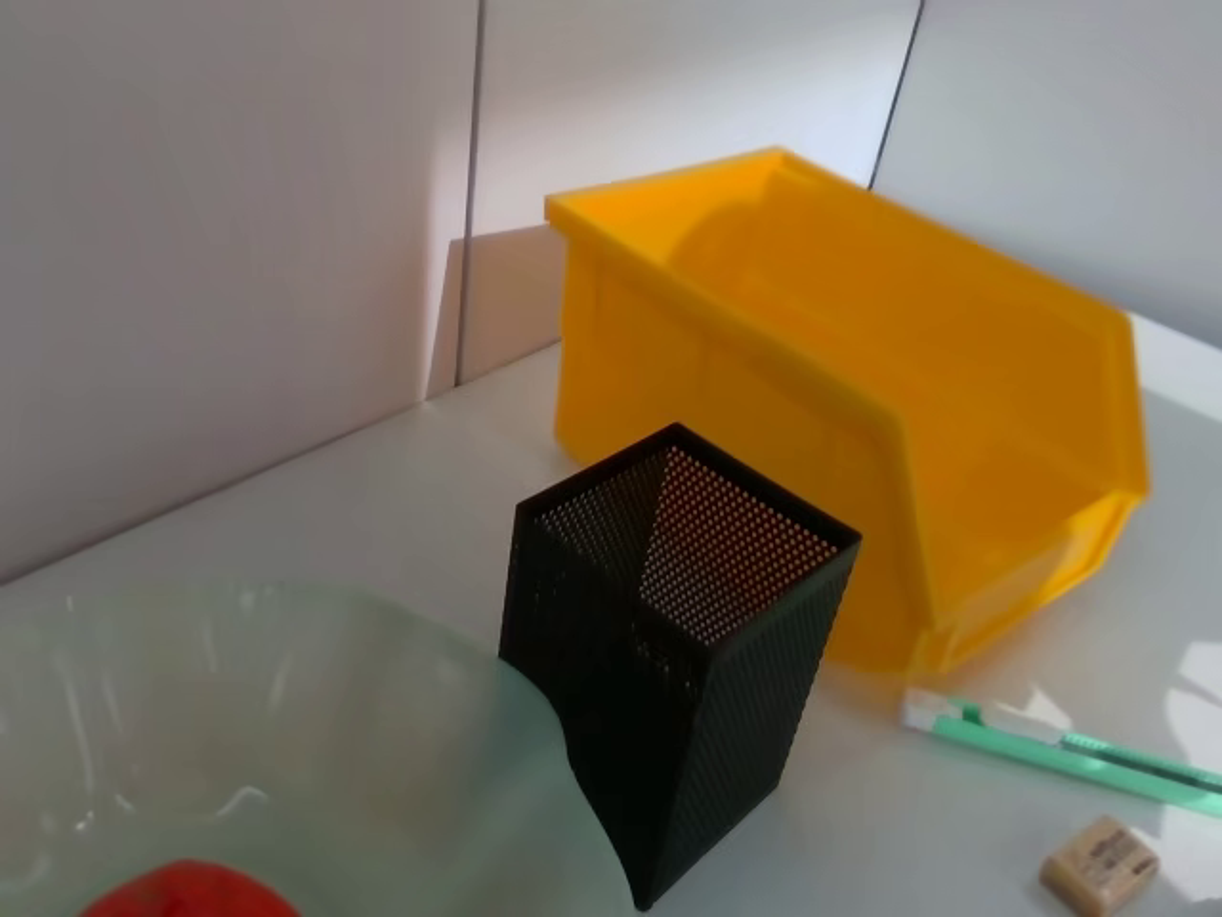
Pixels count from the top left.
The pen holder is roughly 9.6 centimeters across.
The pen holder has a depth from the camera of 29.4 centimeters.
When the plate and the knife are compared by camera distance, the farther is the knife.
